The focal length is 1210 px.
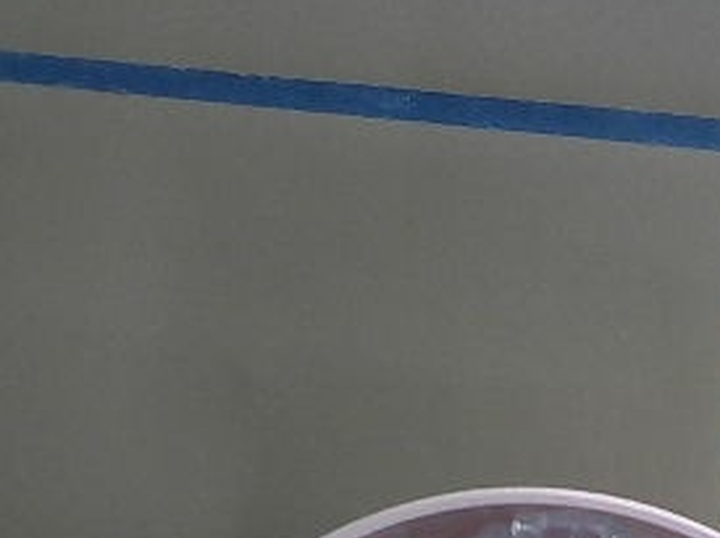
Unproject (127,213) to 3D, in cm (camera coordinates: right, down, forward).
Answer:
(-7.3, -1.8, 40.2)

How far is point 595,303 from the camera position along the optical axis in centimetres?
36.8

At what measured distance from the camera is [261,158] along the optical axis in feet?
1.288

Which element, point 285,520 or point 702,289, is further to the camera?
point 285,520

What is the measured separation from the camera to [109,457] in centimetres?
40.2

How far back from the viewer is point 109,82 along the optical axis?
0.404m

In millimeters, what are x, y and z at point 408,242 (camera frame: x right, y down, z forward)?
(15, -8, 382)

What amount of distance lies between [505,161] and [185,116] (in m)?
0.104

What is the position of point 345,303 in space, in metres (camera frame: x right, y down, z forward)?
(-0.004, 0.011, 0.386)

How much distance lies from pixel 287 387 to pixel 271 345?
14mm

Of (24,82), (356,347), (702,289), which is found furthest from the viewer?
(24,82)

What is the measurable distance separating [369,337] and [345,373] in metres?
0.014

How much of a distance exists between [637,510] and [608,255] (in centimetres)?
11.5

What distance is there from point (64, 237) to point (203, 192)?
0.047 meters

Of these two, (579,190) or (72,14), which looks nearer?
(579,190)

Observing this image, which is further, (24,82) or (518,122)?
(24,82)

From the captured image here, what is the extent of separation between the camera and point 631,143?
367 mm

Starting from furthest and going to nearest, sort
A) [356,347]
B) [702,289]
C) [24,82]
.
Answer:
[24,82], [356,347], [702,289]

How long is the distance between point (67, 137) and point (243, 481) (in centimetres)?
12.4

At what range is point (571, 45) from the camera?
371mm

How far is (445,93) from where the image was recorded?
38.0cm

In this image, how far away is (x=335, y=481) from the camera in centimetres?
38.6

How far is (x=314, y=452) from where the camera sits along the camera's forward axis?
1.271 ft
